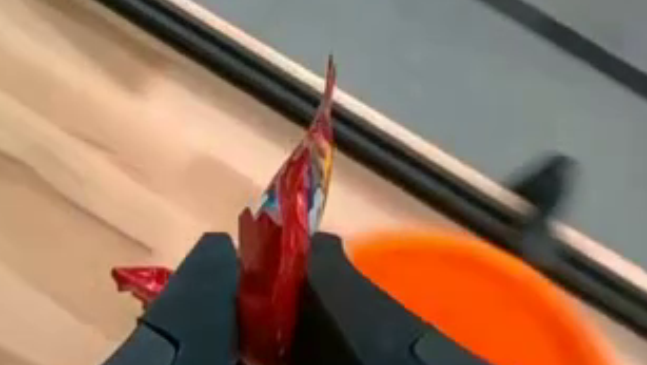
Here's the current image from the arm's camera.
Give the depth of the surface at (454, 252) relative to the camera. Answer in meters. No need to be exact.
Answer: 0.31 m.
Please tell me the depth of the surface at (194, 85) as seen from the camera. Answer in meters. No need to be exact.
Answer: 0.46 m.
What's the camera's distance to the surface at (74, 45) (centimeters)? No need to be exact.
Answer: 44 cm.
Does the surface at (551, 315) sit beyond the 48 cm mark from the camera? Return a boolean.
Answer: False
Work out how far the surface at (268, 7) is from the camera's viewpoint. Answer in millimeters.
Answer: 1537 mm.
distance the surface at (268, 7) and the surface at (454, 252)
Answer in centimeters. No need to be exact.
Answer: 131 cm.
